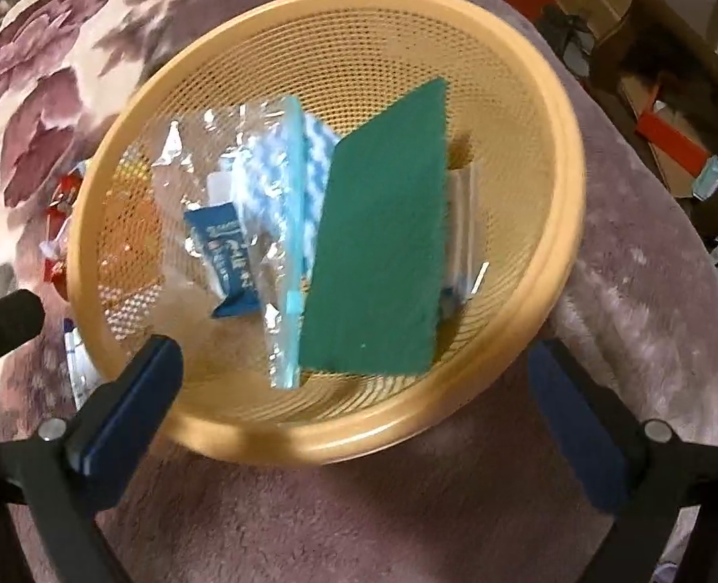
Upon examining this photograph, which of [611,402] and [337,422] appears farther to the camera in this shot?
[337,422]

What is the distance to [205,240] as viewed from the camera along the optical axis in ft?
0.821

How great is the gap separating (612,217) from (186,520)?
35.9cm

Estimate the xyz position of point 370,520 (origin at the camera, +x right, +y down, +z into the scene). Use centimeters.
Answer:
(0.7, 12.4, 19.8)

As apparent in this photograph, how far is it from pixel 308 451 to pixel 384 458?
90 mm

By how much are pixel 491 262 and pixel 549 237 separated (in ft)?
0.259

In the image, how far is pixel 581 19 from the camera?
0.956m

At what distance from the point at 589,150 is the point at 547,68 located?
17.4 cm

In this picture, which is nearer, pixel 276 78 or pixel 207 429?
pixel 207 429

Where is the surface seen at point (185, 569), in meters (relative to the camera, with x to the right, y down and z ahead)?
(-0.104, 0.180, 0.200)

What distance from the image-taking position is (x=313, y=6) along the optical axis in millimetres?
228

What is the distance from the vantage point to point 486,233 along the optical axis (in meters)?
0.222

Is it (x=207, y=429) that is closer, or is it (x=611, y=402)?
(x=611, y=402)

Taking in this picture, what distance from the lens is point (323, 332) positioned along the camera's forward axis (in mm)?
218

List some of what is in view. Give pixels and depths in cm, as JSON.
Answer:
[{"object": "basket", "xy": [550, 125], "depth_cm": 14.9}, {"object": "cloth bag", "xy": [262, 199], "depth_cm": 25.9}]

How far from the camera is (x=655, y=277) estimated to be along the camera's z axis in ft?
0.790

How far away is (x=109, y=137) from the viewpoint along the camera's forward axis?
8.85 inches

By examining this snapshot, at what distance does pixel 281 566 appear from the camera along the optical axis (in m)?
0.194
